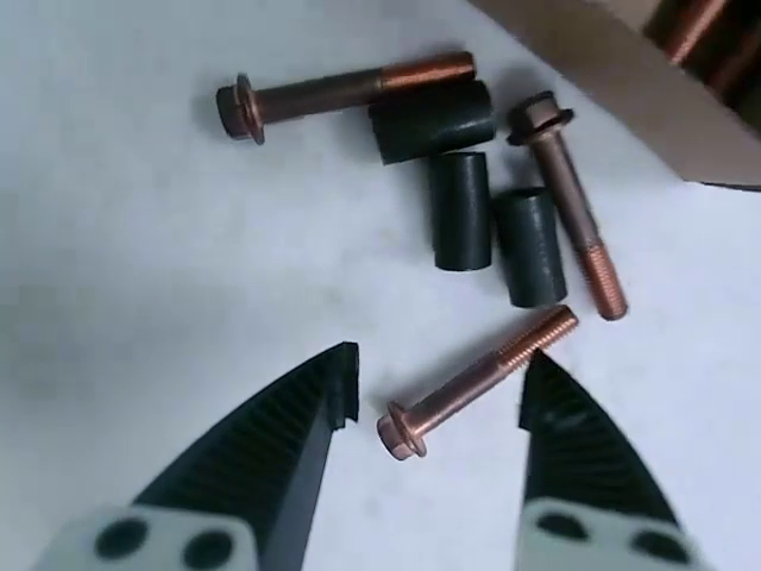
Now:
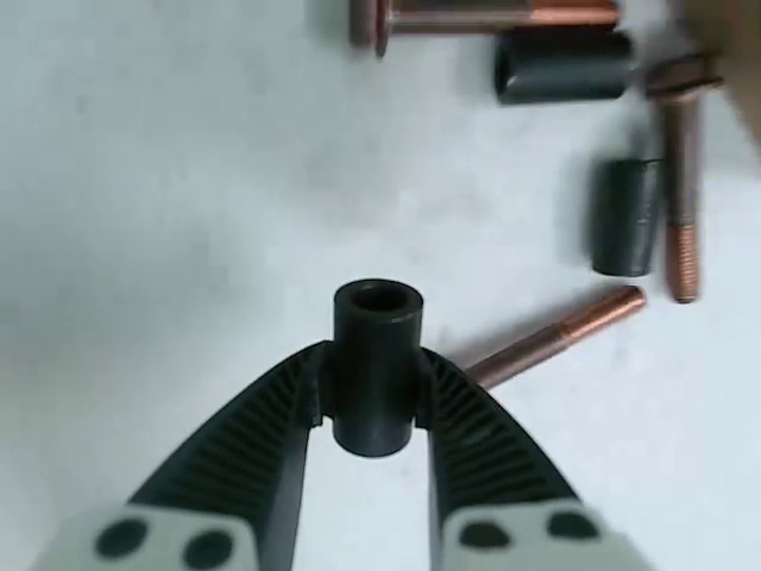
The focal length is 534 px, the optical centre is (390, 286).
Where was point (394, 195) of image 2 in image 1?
[304, 258]
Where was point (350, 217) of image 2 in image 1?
[268, 284]
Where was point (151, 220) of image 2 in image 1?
[88, 318]
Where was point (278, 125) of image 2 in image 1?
[182, 214]
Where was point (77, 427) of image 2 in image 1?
[68, 507]
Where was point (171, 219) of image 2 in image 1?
[106, 314]
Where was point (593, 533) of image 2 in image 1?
on the gripper
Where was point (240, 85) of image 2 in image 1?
[139, 185]
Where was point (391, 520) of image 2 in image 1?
[370, 551]
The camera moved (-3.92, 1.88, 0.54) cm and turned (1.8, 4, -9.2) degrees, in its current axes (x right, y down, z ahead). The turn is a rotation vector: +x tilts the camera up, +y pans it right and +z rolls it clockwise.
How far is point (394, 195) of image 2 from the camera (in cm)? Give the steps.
In image 1: (304, 258)
Lens distortion: small
Corrected for the turn = (304, 258) rotated by (-1.8, -4, 9.2) degrees = (270, 258)
Disparity in x = 270 − 394 = -124 px
Pixels from centre = 270 − 390 = -120 px
Depth = (focal length × move right − pixels from centre × move ahead) / disparity = (534 × (-3.92) − (-120) × 0.54) / (-124) = (-2093.28 − (-64.8)) / (-124) = -2028.48 / (-124) = 16.4 cm
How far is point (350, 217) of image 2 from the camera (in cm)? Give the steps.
In image 1: (268, 284)
Lens distortion: small
Corrected for the turn = (268, 284) rotated by (-1.8, -4, 9.2) degrees = (229, 278)
Disparity in x = 229 − 350 = -121 px
Pixels from centre = 229 − 390 = -161 px
Depth = (focal length × move right − pixels from centre × move ahead) / disparity = (534 × (-3.92) − (-161) × 0.54) / (-121) = (-2093.28 − (-86.94)) / (-121) = -2006.34 / (-121) = 16.6 cm
